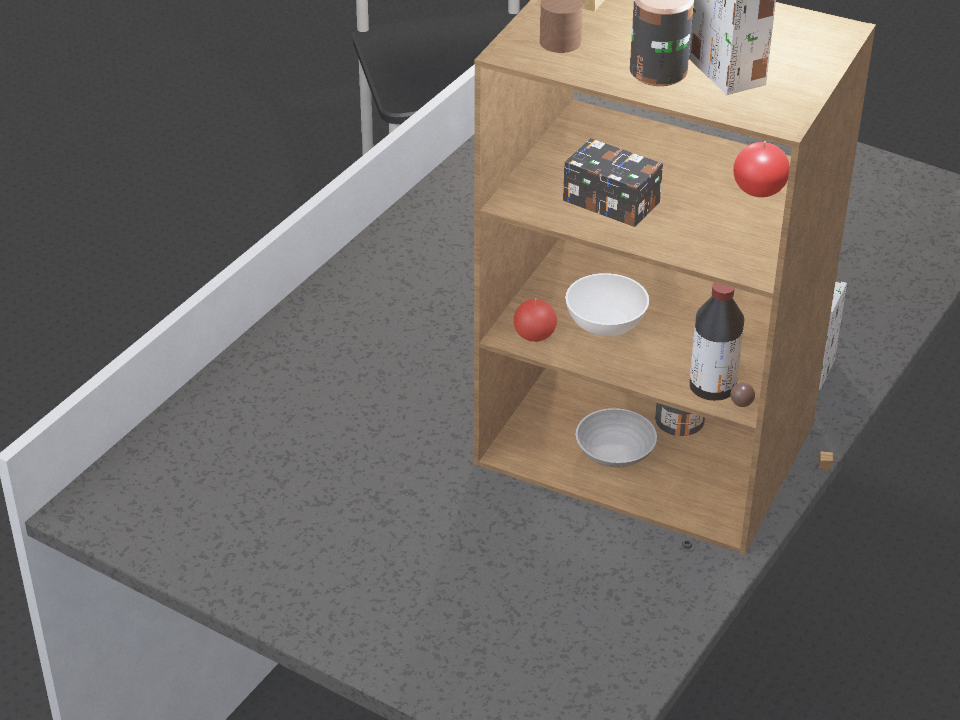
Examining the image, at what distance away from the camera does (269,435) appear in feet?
9.675

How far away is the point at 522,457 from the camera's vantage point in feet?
9.514

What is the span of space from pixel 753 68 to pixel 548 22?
0.271 metres

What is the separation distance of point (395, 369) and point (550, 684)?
70.0 centimetres

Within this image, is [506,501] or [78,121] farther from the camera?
[78,121]

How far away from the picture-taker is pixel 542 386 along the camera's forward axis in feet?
9.935

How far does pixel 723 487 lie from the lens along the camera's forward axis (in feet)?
9.353

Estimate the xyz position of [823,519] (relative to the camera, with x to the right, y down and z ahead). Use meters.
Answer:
(0.722, 0.335, 3.987)

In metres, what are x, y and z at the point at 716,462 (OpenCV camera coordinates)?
(0.361, 0.156, 2.893)

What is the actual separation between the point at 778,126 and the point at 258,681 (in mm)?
1773

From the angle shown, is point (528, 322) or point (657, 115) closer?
point (528, 322)

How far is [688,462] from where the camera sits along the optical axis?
2893 millimetres

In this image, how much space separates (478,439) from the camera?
112.69 inches

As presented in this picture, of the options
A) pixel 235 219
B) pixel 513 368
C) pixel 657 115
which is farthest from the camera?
pixel 235 219

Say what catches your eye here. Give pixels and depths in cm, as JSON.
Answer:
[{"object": "ball", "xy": [742, 394], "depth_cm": 261.4}, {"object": "box", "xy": [612, 182], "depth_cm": 254.0}]

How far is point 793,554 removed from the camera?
12.822ft

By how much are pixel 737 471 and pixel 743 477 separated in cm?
1.5

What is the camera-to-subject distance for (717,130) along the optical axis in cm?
361.9
